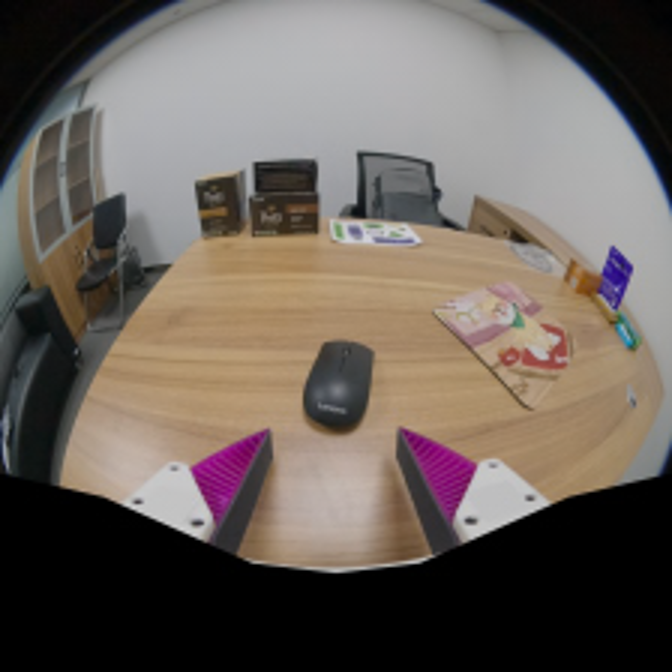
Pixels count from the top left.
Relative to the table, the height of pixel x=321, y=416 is 2.1 centimetres.
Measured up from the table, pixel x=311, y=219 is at 3.7 centimetres.
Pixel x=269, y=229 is 1.7 centimetres above the table.
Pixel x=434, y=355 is 0.0 centimetres above the table.
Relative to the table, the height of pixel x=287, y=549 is 0.0 centimetres.
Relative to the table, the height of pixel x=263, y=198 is 9.0 centimetres.
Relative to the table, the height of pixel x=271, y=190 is 10.3 centimetres.
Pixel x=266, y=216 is 4.8 centimetres above the table.
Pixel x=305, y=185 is 11.2 centimetres above the table.
